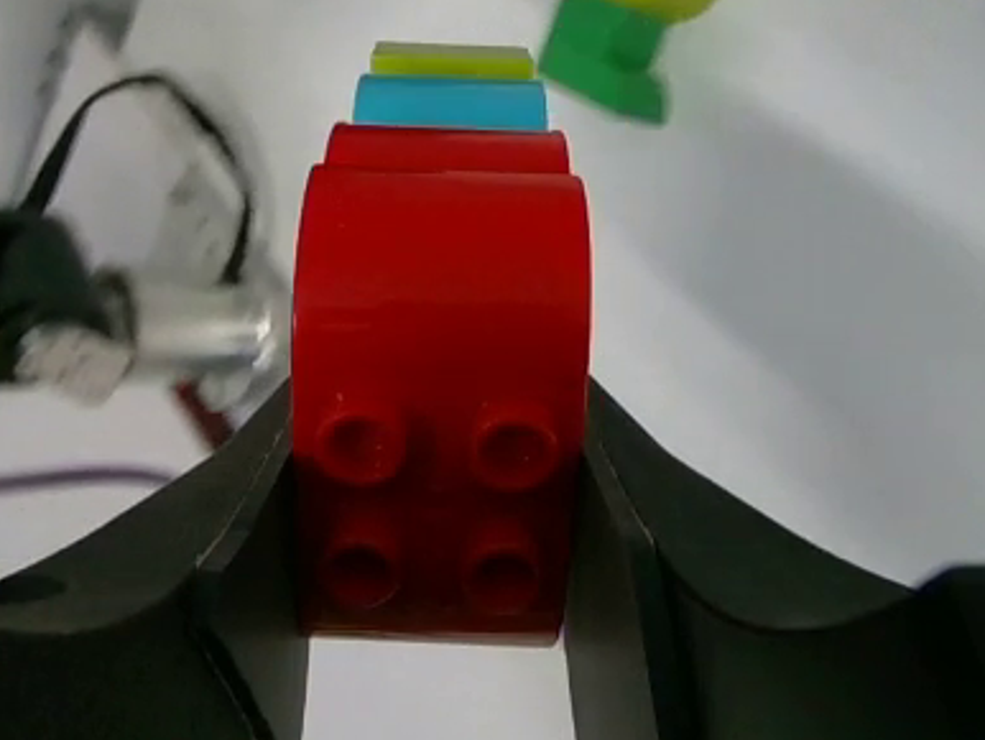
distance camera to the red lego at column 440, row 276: 10.8 cm
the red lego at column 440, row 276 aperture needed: 3.1 cm
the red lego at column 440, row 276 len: 6.3 cm
